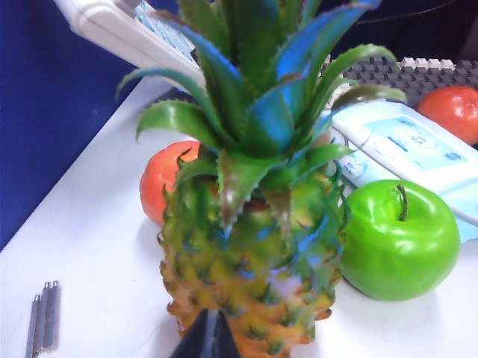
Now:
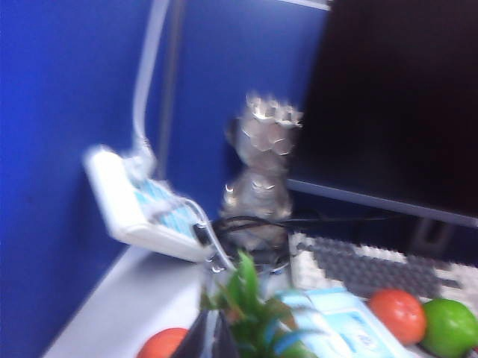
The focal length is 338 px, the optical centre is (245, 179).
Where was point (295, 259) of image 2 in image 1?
hidden
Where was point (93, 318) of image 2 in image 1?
[97, 163]
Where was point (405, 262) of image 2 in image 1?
[454, 68]
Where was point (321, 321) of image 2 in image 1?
[362, 127]
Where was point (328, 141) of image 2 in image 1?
out of view
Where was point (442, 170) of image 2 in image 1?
out of view
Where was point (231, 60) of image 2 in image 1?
out of view
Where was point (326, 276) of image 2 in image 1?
hidden
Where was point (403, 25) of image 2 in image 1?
out of view
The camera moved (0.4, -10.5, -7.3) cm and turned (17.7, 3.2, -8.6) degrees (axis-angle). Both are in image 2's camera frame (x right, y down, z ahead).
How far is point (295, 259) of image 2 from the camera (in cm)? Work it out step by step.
Same point in image 1: hidden, so can't triangulate
Depth by eye ≈ 56.7 cm
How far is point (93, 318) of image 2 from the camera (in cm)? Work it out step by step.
Same point in image 1: (97, 163)
Lens distortion: small
Without the rotation = (97, 163) rotated by (-17.7, -3.2, 8.6) degrees = (66, 245)
Parallax in y = 245 - 318 = -73 px
Pixels from centre = 245 - 179 = 66 px
Depth = (focal length × move down - pixels from centre × move ahead) / parallax = (338 × (-10.5) - 66 × (-7.3)) / (-73) = (-3549 - (-481.8)) / (-73) = -3067.2 / (-73) = 42.0 cm
